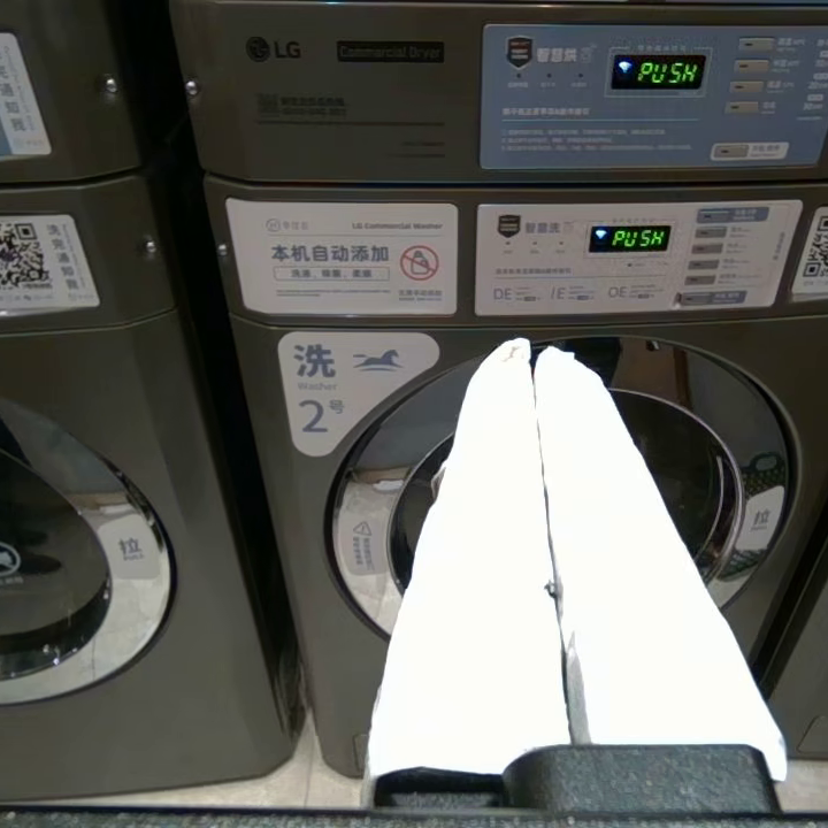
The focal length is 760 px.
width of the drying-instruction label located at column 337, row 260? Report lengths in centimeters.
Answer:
~10.0 centimeters
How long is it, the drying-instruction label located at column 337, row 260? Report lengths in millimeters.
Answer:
~189 millimeters
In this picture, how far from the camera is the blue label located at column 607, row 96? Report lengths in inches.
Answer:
~22.2 inches
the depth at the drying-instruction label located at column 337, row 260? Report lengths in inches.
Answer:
~25.3 inches
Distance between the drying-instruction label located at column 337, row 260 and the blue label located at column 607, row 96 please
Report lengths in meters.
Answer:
~0.253 meters
